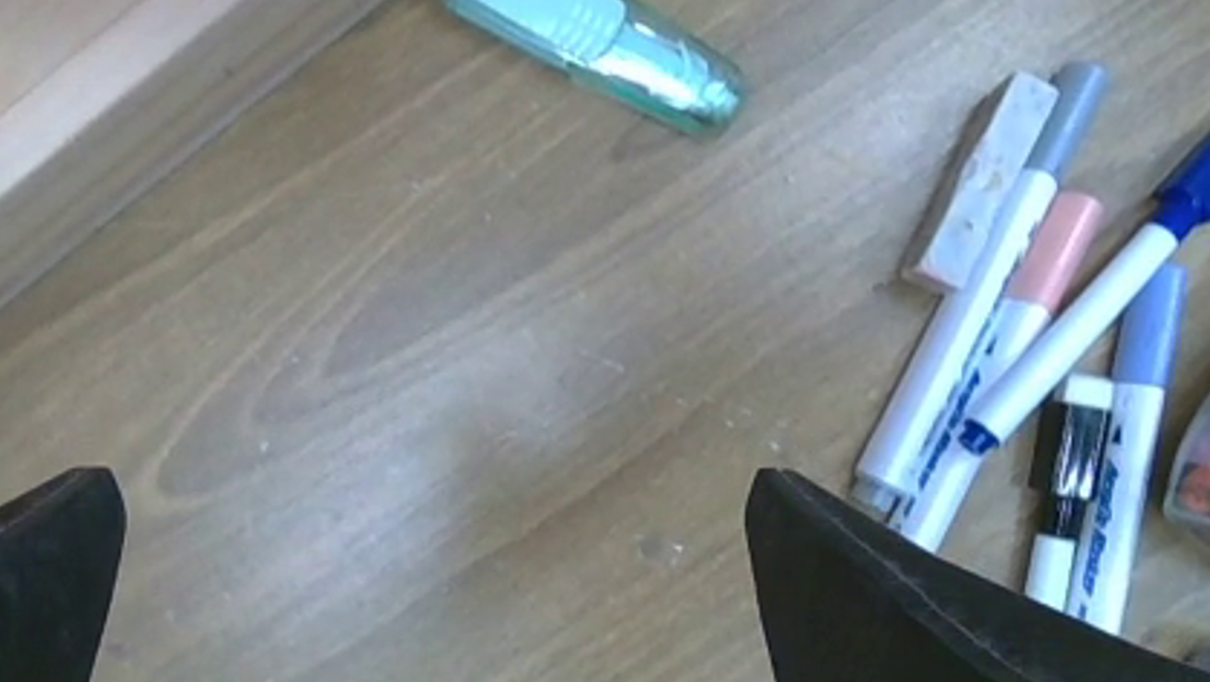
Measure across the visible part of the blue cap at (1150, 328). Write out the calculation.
Real size ≈ 2.8 cm
Edge pixels: (1139, 383), (1162, 270)
Apparent size = √((1162 - 1139)² + (383 - 270)²) = 115 px
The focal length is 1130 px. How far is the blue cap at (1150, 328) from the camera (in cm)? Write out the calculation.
Distance = focal length × real size / apparent size = 1130 × 2.8 / 115 = 27.5 cm
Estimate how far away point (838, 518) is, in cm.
12.1
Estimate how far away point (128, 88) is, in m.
0.263
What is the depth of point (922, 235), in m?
0.282
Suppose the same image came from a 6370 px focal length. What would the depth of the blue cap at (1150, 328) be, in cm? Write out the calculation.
Distance = focal length × real size / apparent size = 6370 × 2.8 / 115 = 155.1 cm
